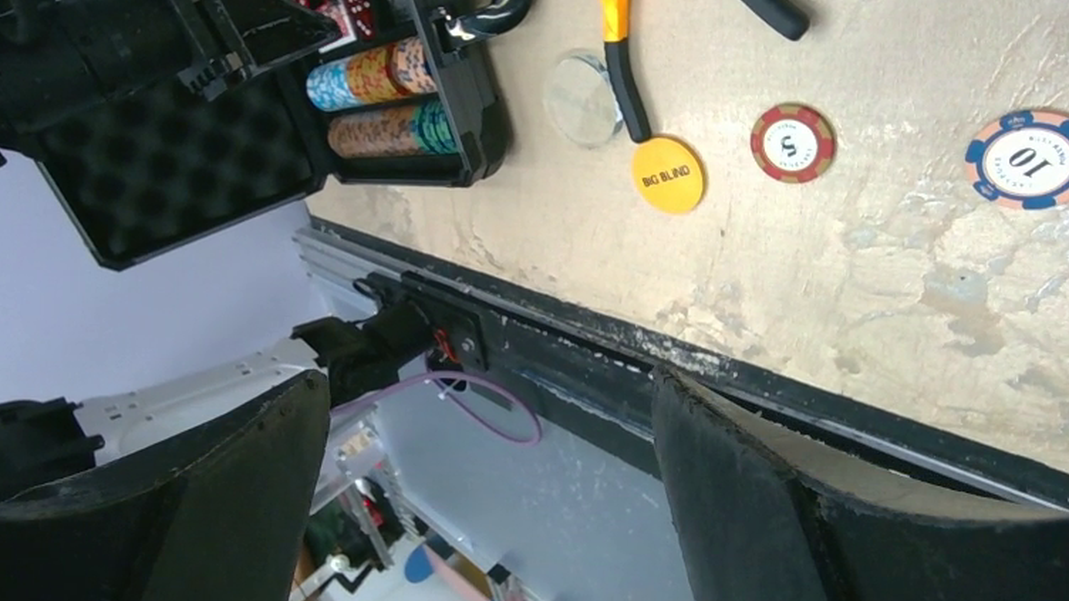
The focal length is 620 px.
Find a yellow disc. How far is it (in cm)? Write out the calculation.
Location: (665, 166)
Endpoints: (639, 146), (696, 203)
Size in pixels = √((696 − 639)² + (203 − 146)²) = 81 px
Physical size ≈ 4.7 cm
Distance = focal length × physical size / size in pixels = 620 × 4.7 / 81 = 36.0 cm
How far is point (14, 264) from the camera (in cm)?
66.1
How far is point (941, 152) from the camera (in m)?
0.256
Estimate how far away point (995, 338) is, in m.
0.276
